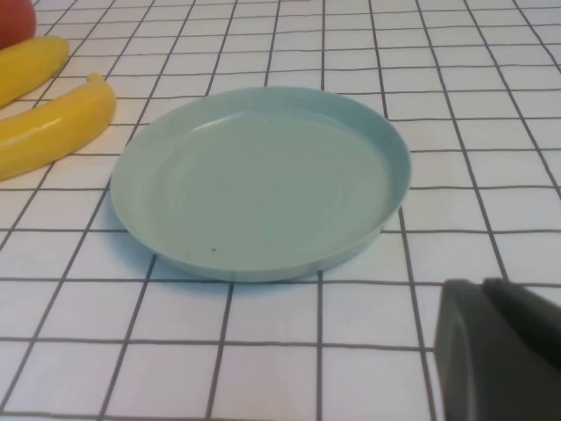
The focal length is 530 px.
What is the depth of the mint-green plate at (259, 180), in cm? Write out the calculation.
Real size: about 19.5 cm
Opposite edges: (110, 184), (408, 184)
Apparent size = 408 - 110 = 298 px
Depth = focal length * real size / apparent size = 530 * 19.5 / 298 = 34.7 cm
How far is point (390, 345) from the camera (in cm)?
27.2
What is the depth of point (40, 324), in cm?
29.9
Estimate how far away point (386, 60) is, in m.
0.504
